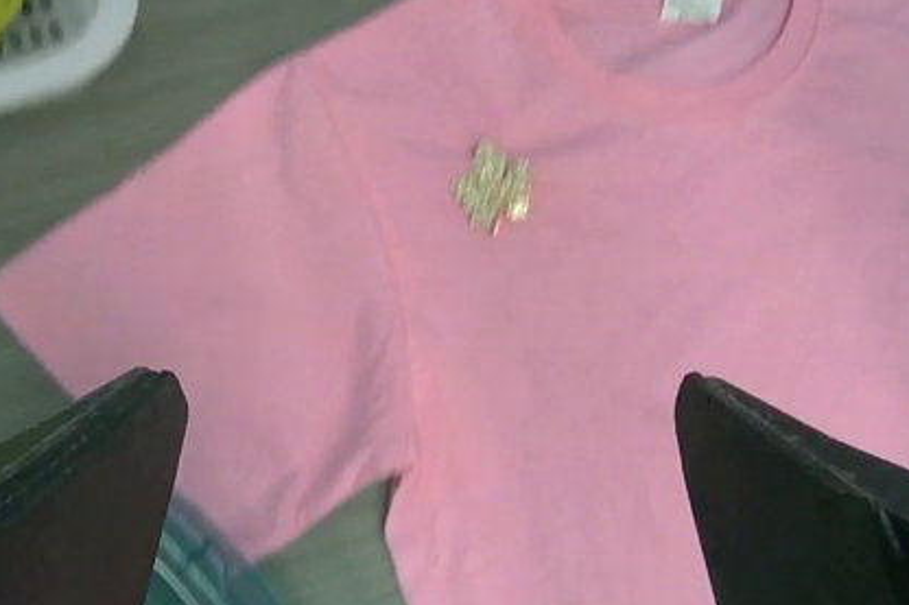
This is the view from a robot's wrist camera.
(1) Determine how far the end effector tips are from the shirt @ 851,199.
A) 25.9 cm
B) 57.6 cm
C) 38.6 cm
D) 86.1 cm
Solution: C
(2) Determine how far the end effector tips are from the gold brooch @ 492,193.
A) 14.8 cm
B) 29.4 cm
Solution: B
